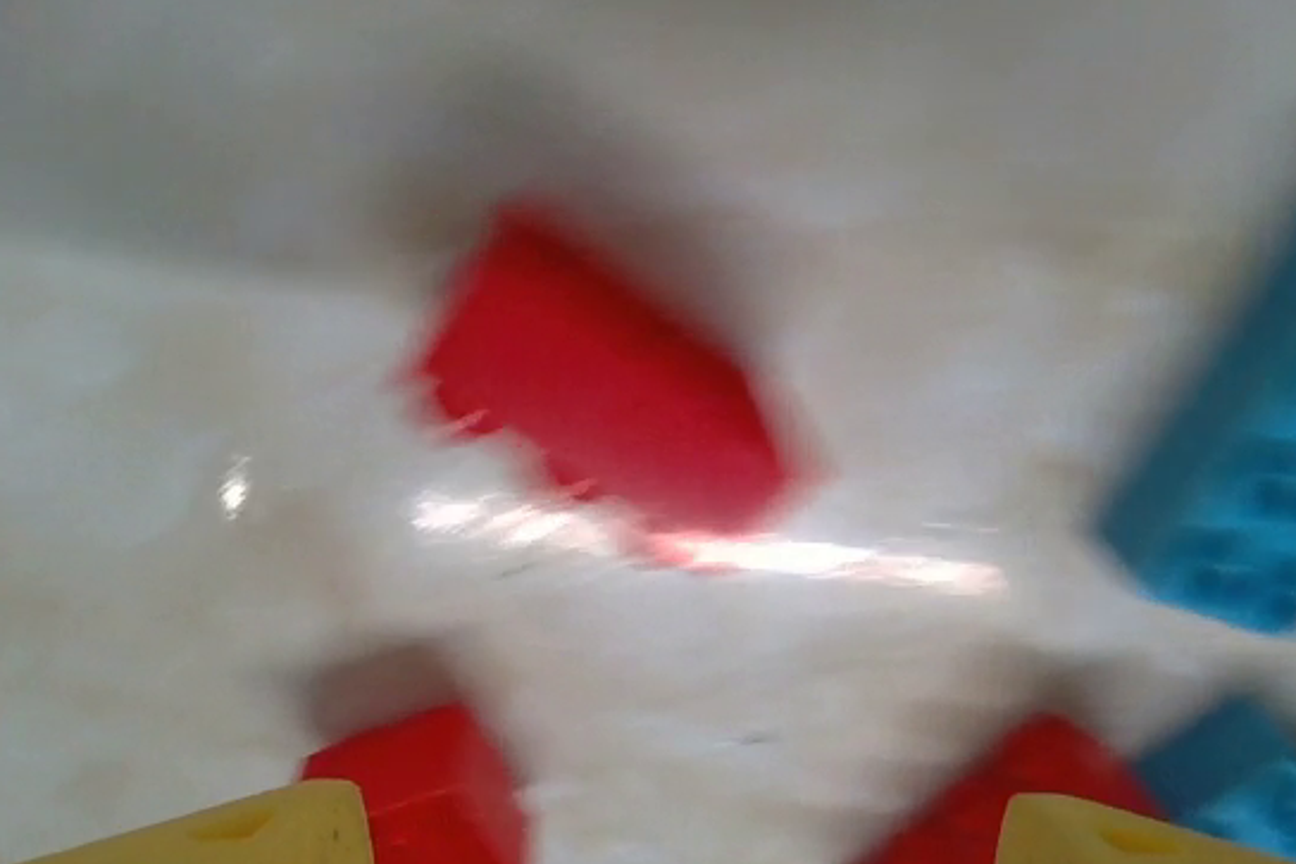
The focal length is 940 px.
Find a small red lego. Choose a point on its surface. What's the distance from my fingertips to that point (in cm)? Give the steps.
Where the fingertips would meet: at (685, 835), depth ≈ 9.4 cm
Small red lego: at (553, 348), depth ≈ 10.7 cm
Ahead = object depth − fingertip depth = 10.7 − 9.4 = 1.3 cm
Right of the fingertips ≈ -1.5 cm
Down from the fingertips ≈ -5.1 cm
Straight-line distance = √(ahead² + right² + down²) = √(1.3² + (-1.5)² + (-5.1)²) = 5.5 cm
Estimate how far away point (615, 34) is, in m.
0.12
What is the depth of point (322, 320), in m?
0.13
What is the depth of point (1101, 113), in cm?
12.9
